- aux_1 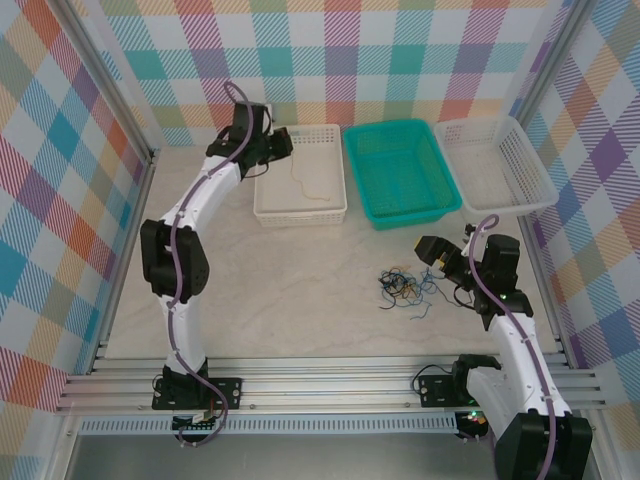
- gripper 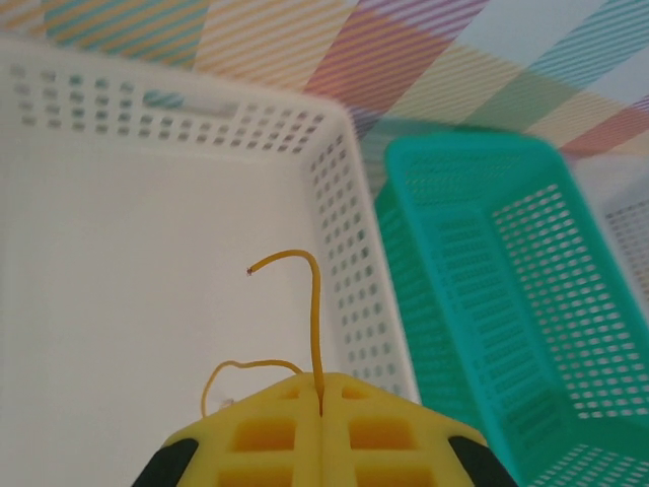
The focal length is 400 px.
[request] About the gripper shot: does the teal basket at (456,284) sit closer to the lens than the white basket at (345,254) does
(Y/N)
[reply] N
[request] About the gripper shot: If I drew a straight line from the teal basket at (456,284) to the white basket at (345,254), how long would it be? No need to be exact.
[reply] 169 millimeters
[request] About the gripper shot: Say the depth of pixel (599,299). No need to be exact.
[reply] 415 millimeters
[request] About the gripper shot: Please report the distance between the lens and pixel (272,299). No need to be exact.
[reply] 331 millimeters
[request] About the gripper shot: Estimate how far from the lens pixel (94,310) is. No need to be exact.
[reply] 268 millimeters
